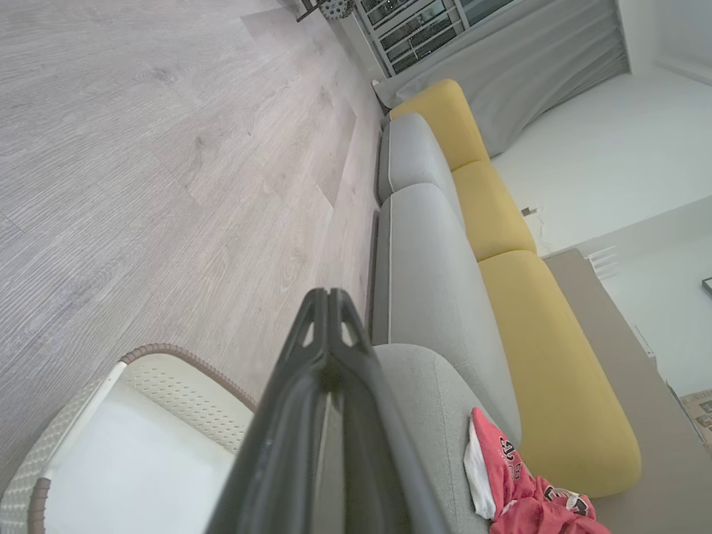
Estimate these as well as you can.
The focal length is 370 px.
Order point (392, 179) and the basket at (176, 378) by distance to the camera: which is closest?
Closer: the basket at (176, 378)
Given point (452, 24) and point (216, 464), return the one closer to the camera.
Point (216, 464) is closer.
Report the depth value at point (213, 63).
Approximately 1.02 metres.
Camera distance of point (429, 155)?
Close to 2.07 metres.
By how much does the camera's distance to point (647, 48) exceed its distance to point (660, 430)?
By about 1.72 metres.
